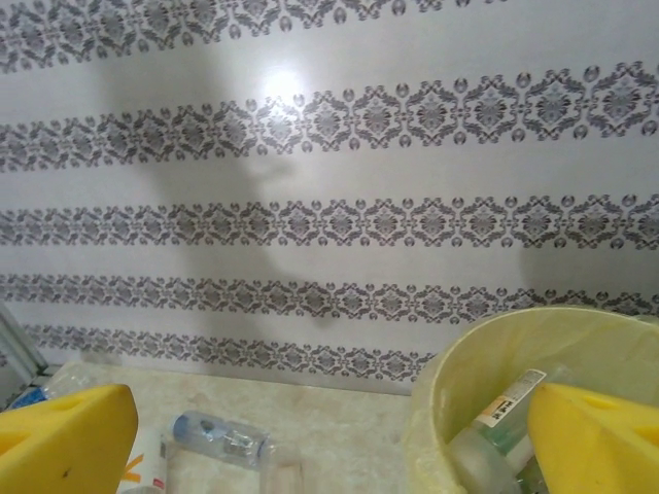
Input: What is the depth value of the point at (63, 151)? Report lengths in millimeters. Tell me briefly.
Output: The camera is 583 millimeters from the point at (63, 151).
Input: Give the depth of the point at (116, 103) relative to the camera. Report lengths in millimeters. Tell me briefly.
Output: About 521 millimeters from the camera.
Input: Compute the depth of the point at (579, 63) in camera coordinates. Report lengths in millimeters. Tell me briefly.
Output: Somewhere near 381 millimeters.
Input: Is the point at (413, 324) further away from the camera than the point at (596, 203)?
Output: yes
Input: Is the camera more than 1400 millimeters away from the point at (314, 331)?
Output: no
Input: Give me the depth of the point at (42, 189). Report lengths in millimeters. Tell me briefly.
Output: Around 633 millimeters.
Input: How far are the point at (63, 151) and the point at (579, 63) from each other? Report lengths in millimeters. Tell me briefly.
Output: I'd say 658 millimeters.
Input: How far is it from the point at (314, 331) over to the point at (413, 324)? Report lengths in millimeters. Tell me briefly.
Output: Looks like 163 millimeters.
